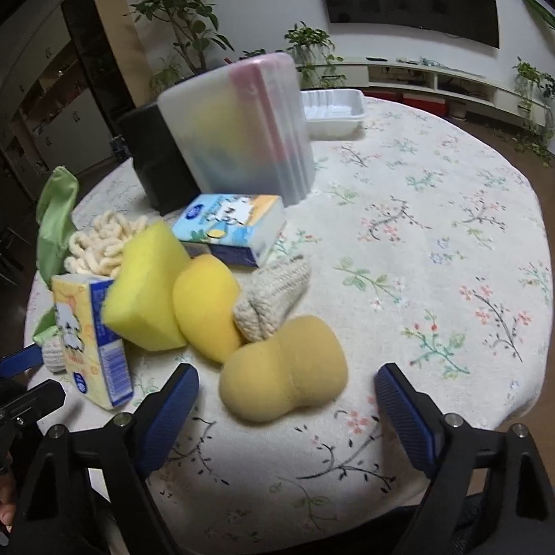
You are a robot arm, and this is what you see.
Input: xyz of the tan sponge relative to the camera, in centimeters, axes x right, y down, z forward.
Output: (0.0, 3.0, 9.5)
